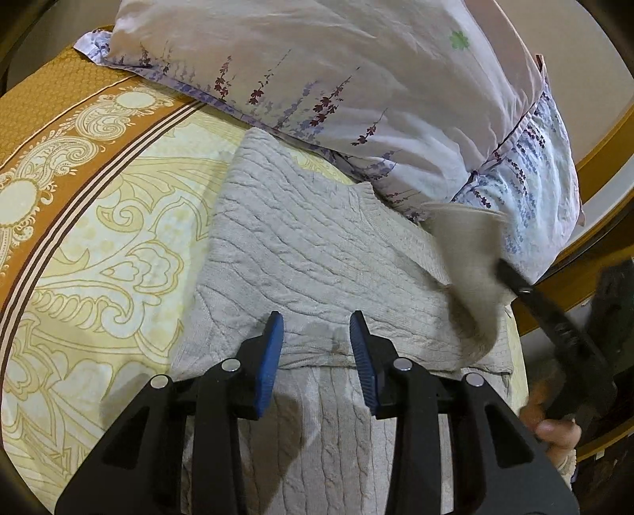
the yellow patterned bedsheet at (x=118, y=246) depth from viewpoint (inches): 3.8
large floral pillow pixel: (x=317, y=79)
point (x=497, y=100) z distance from camera (inches): 7.1
which nearer point (x=134, y=241) vs point (x=167, y=109): point (x=134, y=241)
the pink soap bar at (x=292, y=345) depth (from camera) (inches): Not found
